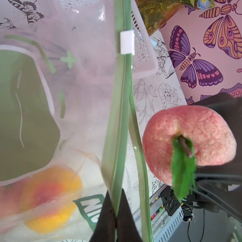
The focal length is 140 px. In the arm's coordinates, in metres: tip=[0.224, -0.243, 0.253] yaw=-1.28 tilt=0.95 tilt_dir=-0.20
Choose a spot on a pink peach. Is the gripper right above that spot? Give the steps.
Pink peach: at (189, 136)
Spot straight below the gripper: (54, 178)
Offset right in the picture ~ 0.043 m
Offset up in the picture ~ 0.038 m
Picture right, in the arm's axes = (cos(yaw), sin(yaw)) = (cos(-1.28), sin(-1.28)) = (0.287, -0.958)
Picture up, in the arm's axes = (-sin(yaw), cos(yaw)) = (0.958, 0.287)
Move = offset right * picture right + offset up * picture up = 0.043 * (0.287, -0.958) + 0.038 * (0.958, 0.287) = (0.049, -0.030) m
Goal = tip + move = (0.224, -0.243) + (0.049, -0.030) = (0.273, -0.273) m
Length of the move = sqrt(0.049**2 + (-0.030)**2) = 0.057 m
Lined up (within 0.02 m)? 0.057 >= 0.02, so no
